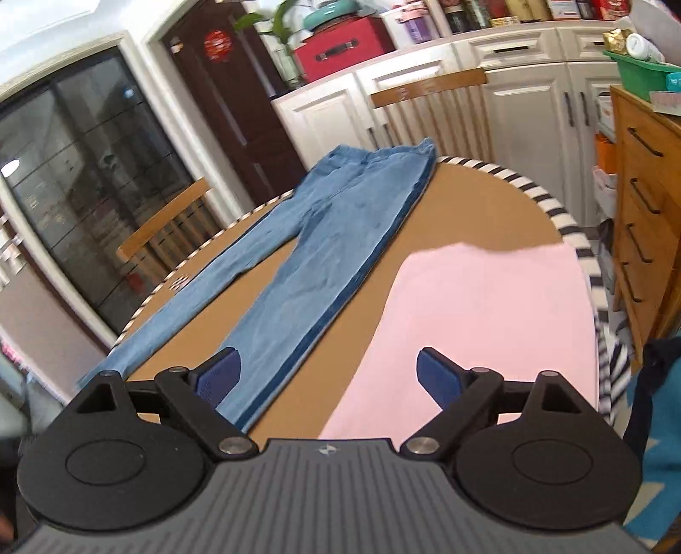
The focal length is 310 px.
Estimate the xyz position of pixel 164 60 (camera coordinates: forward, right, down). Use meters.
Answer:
(1.787, -1.297, -1.652)

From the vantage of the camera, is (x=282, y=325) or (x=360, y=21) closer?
(x=282, y=325)

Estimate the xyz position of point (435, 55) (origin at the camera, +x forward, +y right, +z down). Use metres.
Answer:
(1.023, 0.419, -0.893)

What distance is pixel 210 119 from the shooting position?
7.007 feet

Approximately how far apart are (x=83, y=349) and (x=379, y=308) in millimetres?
1945

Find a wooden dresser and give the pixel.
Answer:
(642, 221)

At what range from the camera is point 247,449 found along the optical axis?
0.06 meters

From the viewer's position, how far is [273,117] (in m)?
2.03

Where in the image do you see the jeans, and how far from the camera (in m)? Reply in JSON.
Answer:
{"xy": [340, 239], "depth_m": 0.534}

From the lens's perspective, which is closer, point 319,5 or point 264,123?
point 319,5

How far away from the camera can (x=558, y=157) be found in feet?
3.46

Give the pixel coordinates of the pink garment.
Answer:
[489,310]

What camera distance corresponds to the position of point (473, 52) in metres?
0.95

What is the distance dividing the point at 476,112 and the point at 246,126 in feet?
5.53

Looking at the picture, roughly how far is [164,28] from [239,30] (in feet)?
2.08

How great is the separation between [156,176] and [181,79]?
802 millimetres

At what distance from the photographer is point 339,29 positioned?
110.7 cm

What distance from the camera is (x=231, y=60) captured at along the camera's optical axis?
5.856ft

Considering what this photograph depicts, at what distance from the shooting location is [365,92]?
1231 millimetres

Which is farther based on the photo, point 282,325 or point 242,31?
point 242,31
